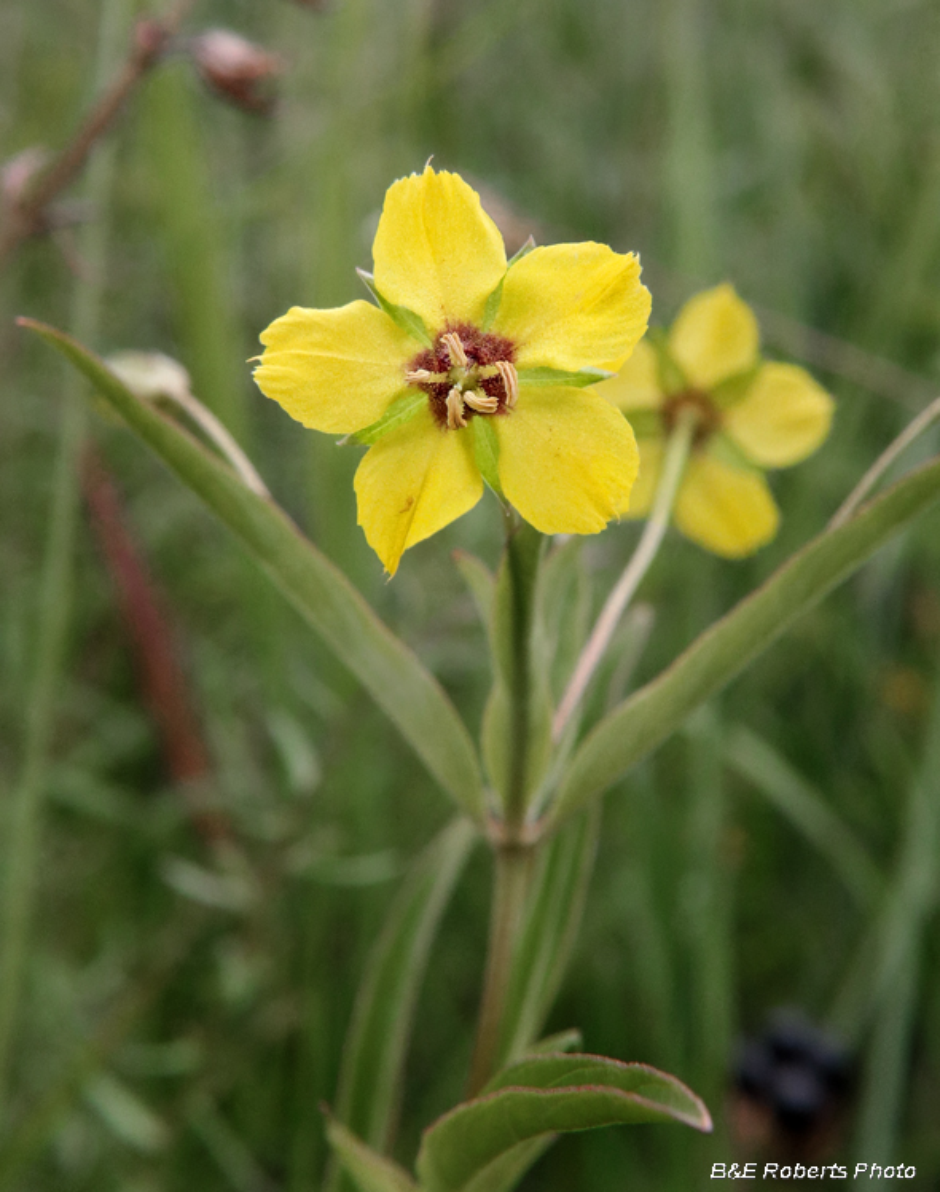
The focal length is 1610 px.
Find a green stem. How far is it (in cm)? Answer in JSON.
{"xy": [631, 571], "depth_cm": 9.4}
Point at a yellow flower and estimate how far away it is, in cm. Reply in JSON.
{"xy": [469, 370], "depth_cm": 8.4}
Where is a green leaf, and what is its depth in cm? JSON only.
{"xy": [306, 587], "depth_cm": 8.6}
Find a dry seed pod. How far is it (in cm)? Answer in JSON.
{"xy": [236, 69], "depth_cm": 11.4}
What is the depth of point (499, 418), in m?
0.083
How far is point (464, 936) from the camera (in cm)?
16.5
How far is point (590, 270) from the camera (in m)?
0.081
